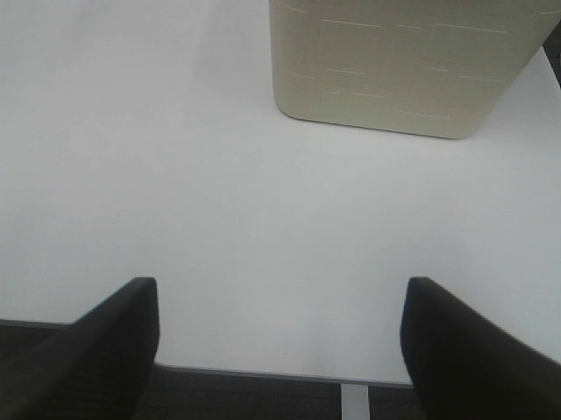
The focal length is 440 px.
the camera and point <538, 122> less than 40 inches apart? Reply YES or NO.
YES.
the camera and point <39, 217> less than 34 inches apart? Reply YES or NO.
YES.
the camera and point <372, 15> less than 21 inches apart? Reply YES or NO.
YES.
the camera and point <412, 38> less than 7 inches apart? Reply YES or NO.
NO.
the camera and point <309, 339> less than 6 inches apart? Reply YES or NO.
NO.
